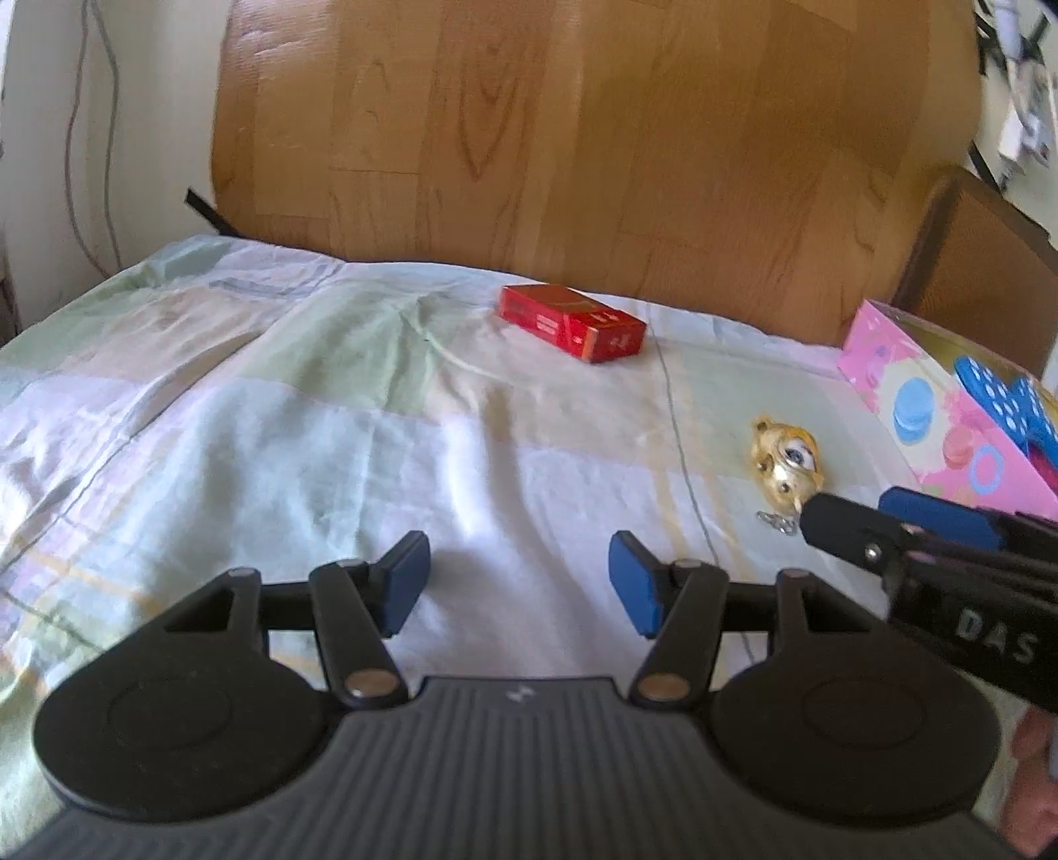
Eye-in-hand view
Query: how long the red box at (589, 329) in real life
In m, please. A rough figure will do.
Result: close to 0.10 metres
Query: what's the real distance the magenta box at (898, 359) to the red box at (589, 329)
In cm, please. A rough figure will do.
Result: Close to 25 centimetres.
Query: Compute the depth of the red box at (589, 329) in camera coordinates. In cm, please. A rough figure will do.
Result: Around 29 centimetres.
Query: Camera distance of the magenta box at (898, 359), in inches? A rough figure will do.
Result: That's 12 inches.
